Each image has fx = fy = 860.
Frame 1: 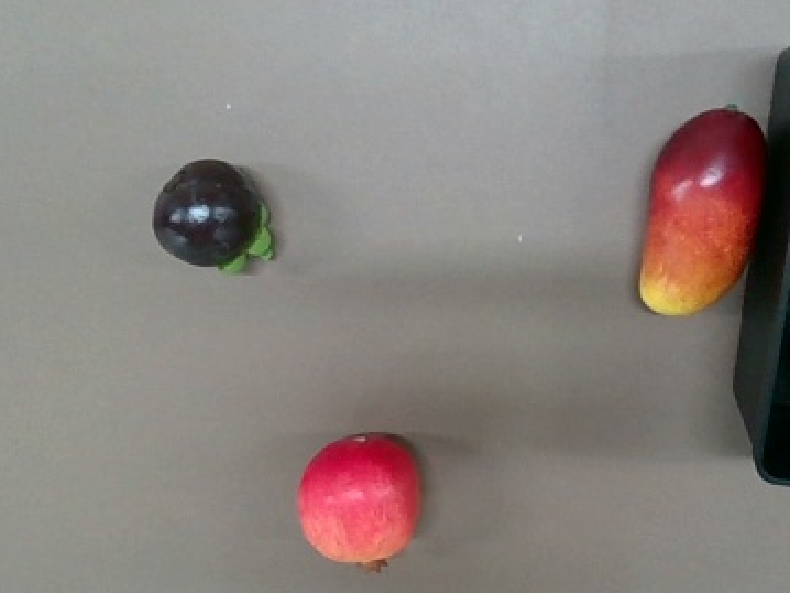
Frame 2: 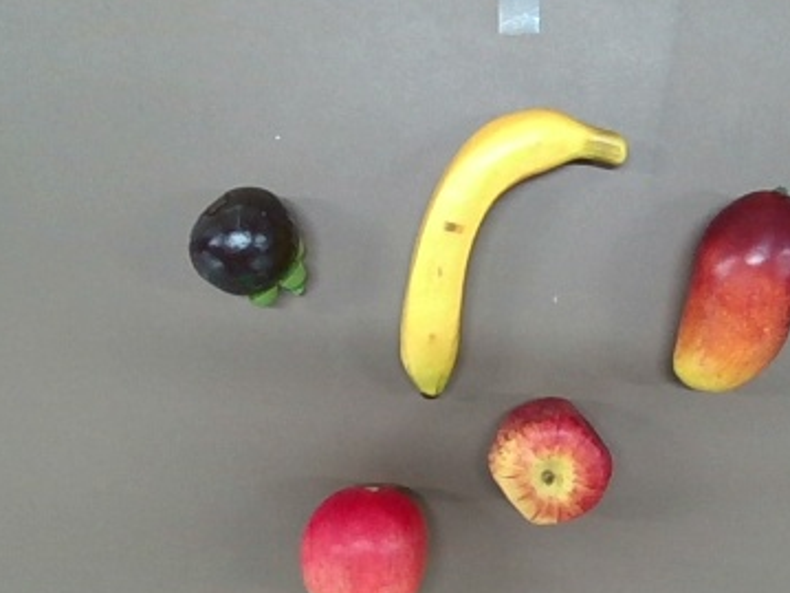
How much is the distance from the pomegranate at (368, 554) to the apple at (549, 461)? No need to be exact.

12 cm

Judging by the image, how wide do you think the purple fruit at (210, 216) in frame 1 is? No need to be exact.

6 cm

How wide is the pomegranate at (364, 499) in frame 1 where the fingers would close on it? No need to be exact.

8 cm

